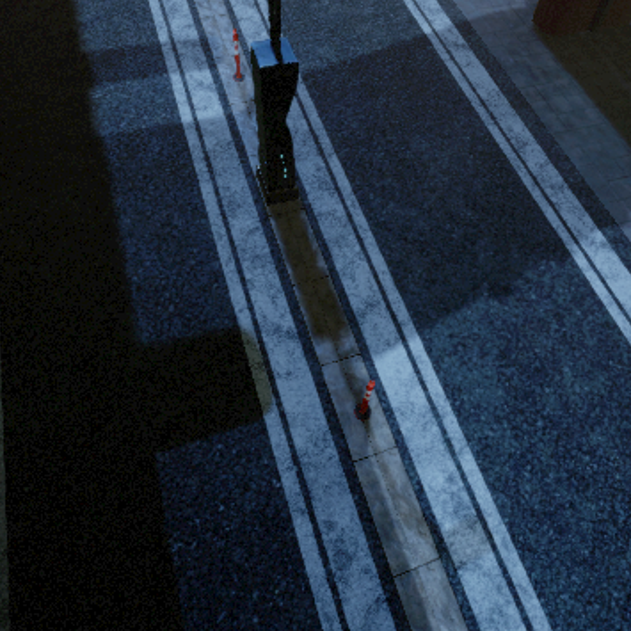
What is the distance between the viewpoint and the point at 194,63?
10.0 m

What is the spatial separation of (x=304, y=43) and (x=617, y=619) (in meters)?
10.0

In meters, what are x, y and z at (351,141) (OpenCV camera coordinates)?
(0.62, -2.95, 9.27)

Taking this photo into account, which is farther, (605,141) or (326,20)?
(326,20)

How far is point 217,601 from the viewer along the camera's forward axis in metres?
6.23

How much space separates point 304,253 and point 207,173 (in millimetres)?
2132

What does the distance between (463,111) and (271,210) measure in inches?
161

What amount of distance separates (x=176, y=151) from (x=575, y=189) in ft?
21.4

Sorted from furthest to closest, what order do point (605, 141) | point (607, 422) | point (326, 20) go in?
point (326, 20) → point (605, 141) → point (607, 422)

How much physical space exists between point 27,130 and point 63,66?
1574 millimetres

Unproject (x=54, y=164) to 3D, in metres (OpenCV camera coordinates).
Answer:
(-3.94, -2.35, 8.83)

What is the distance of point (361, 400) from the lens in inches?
283

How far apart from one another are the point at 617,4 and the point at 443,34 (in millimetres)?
3592

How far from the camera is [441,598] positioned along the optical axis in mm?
6227

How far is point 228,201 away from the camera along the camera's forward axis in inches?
338

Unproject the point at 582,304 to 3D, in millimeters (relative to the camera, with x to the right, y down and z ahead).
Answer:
(3860, -175, 7922)

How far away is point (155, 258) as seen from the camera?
8098 millimetres

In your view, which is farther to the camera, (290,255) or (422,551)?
(290,255)

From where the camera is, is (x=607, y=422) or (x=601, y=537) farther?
(x=607, y=422)

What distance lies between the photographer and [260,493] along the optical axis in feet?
22.0

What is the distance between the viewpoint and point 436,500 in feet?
22.0

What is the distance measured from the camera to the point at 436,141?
9.34 meters

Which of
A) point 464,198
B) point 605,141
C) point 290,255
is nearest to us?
point 290,255
